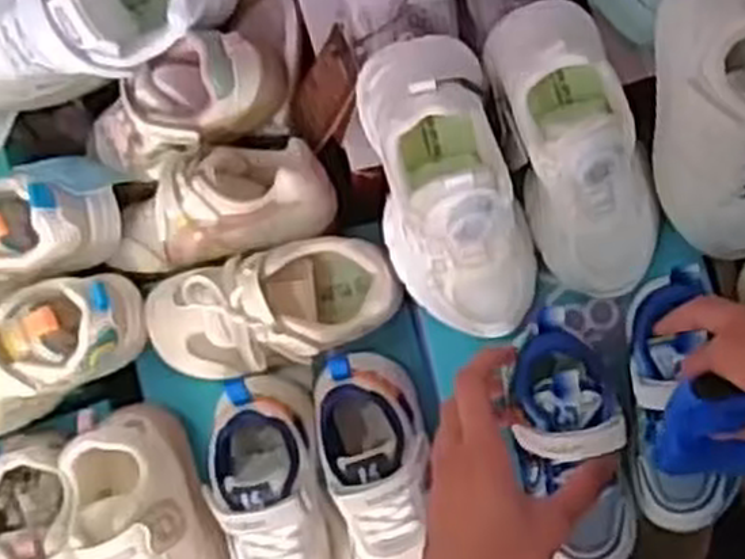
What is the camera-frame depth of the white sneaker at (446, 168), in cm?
63.8
